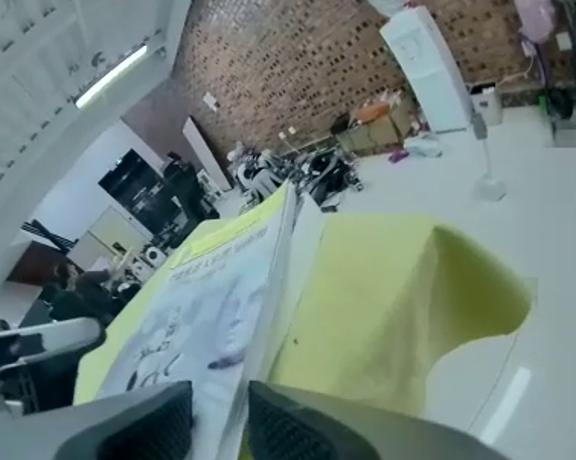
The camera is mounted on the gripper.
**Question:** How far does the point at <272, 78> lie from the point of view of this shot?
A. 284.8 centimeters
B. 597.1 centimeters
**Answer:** A

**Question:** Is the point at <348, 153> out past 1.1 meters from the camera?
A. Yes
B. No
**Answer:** A

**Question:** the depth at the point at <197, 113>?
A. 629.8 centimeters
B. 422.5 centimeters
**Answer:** B

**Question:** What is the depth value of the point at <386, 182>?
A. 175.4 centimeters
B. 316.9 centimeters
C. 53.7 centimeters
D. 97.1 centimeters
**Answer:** A

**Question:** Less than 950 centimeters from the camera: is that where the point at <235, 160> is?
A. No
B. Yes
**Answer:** B

